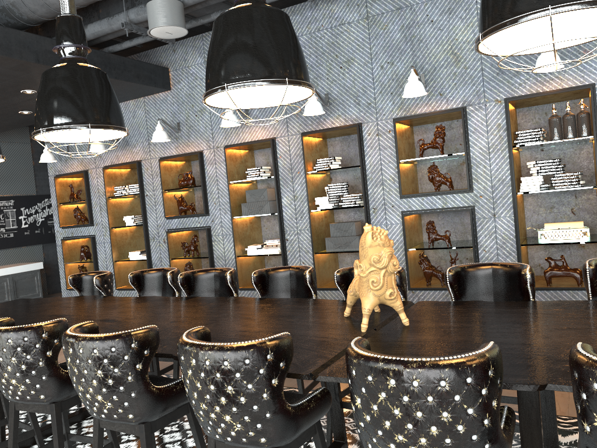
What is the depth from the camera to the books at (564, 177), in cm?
487.4
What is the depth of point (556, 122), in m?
4.73
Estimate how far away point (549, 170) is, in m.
4.88
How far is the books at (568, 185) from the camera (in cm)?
485.0
